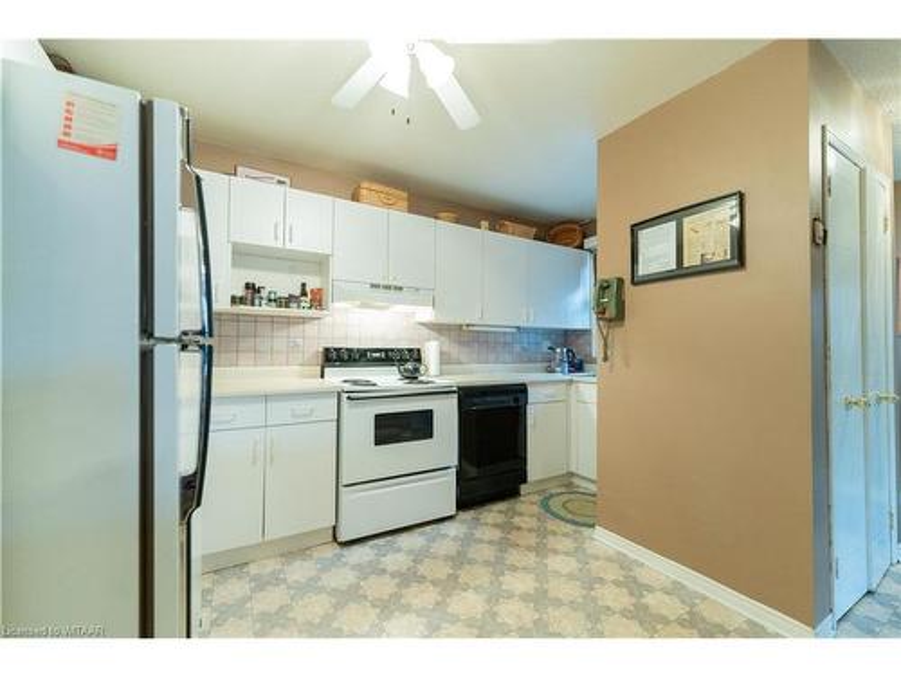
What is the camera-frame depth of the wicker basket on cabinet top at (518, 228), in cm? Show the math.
Edges: (496, 224), (537, 234)
True size across the view ≈ 39.2 cm
Size in the image = √((537 - 496)² + (234 - 224)²) = 42 px
Focal length ≈ 400 px
Depth = focal length × true size / size in the image = 400 × 39.2 / 42 = 373.3 cm
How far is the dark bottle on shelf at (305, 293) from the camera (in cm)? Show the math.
Edges: (302, 282), (306, 309)
True size across the view ≈ 19.4 cm
Size in the image = √((306 - 302)² + (309 - 282)²) = 27 px
Depth = focal length × true size / size in the image = 400 × 19.4 / 27 = 287.4 cm
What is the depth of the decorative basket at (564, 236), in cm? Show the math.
Edges: (546, 235), (585, 235)
True size across the view ≈ 39.5 cm
Size in the image = 585 - 546 = 39 px
Depth = focal length × true size / size in the image = 400 × 39.5 / 39 = 405.1 cm
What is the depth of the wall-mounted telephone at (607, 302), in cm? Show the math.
Edges: (609, 277), (610, 322)
True size across the view ≈ 25.8 cm
Size in the image = √((610 - 609)² + (322 - 277)²) = 45 px
Depth = focal length × true size / size in the image = 400 × 25.8 / 45 = 229.3 cm
